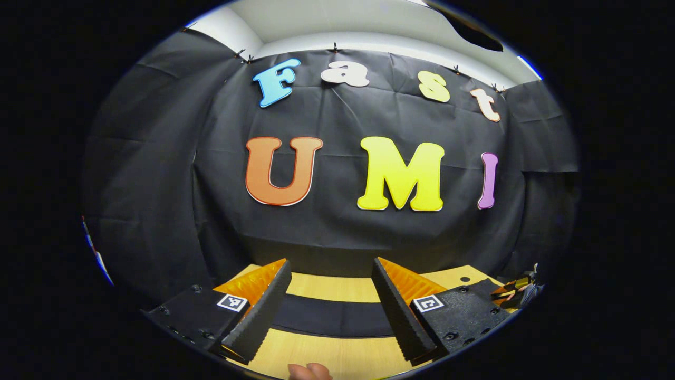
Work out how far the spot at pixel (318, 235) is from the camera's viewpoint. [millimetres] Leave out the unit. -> 567
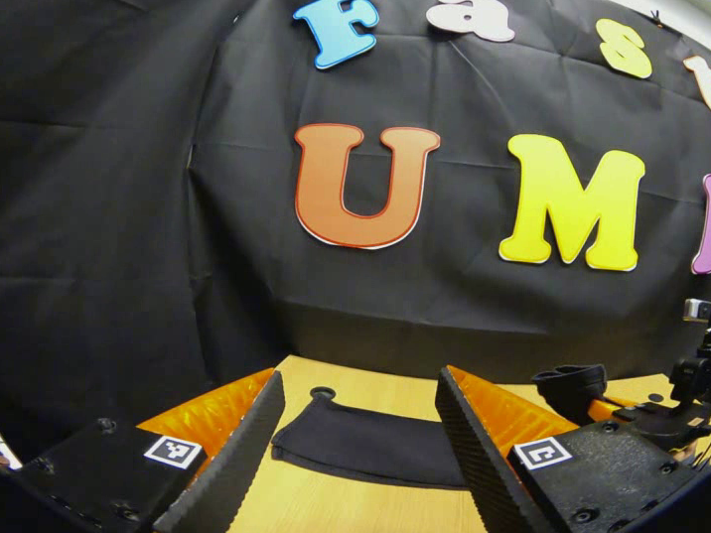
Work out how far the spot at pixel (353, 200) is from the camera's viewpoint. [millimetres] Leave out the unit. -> 671
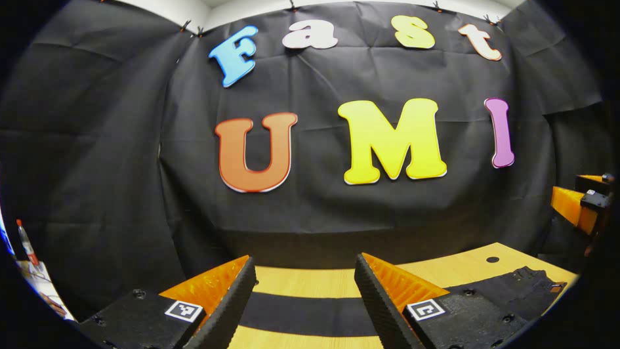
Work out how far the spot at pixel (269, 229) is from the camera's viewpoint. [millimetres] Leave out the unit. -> 674
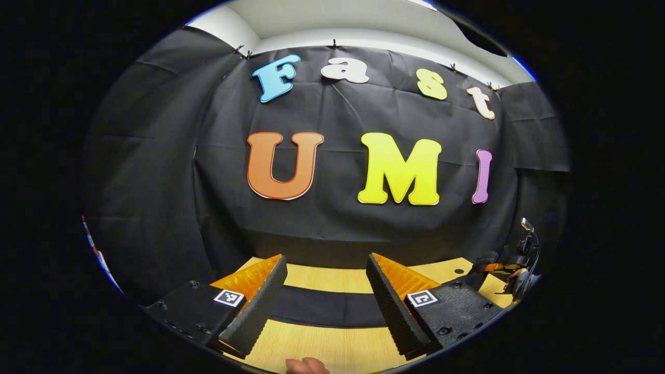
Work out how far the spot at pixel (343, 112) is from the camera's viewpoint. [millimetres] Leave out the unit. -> 625
